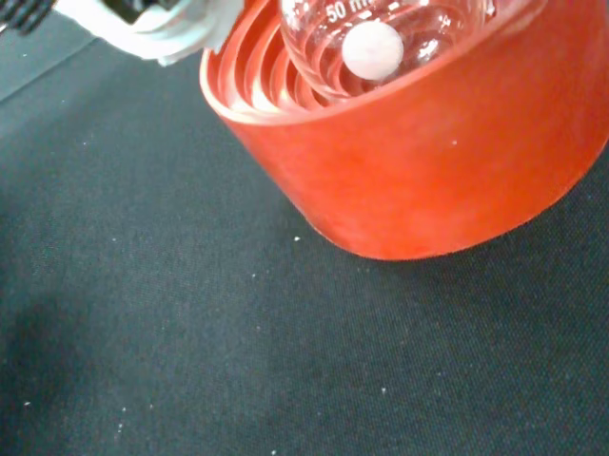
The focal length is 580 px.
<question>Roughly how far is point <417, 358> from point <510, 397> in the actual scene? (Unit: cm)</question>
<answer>around 2 centimeters</answer>
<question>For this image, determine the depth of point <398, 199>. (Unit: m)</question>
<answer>around 0.13 meters</answer>
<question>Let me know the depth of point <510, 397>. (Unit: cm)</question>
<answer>around 11 centimeters</answer>
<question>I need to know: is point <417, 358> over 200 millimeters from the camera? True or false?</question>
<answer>false</answer>
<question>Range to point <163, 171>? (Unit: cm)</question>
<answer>around 23 centimeters</answer>
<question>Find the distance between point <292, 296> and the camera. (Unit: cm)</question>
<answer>around 16 centimeters</answer>
